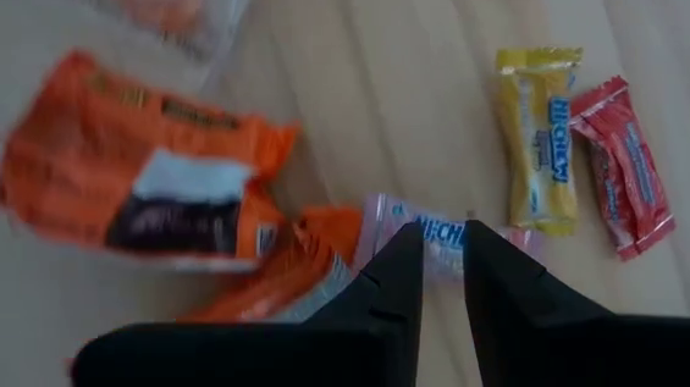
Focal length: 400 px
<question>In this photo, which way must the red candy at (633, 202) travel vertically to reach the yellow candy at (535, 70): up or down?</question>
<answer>Up.</answer>
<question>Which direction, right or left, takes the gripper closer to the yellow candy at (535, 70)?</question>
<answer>Right.</answer>
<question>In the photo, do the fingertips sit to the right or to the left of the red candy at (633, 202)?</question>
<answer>Left.</answer>
